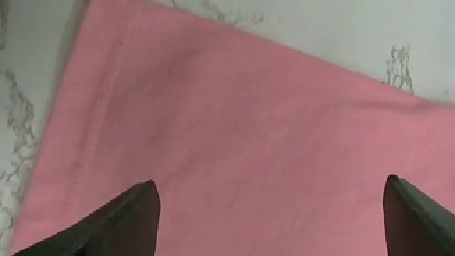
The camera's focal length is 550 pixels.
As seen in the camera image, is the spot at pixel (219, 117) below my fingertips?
no
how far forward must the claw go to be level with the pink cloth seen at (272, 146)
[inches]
3.5 in
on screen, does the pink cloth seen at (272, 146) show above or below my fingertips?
above
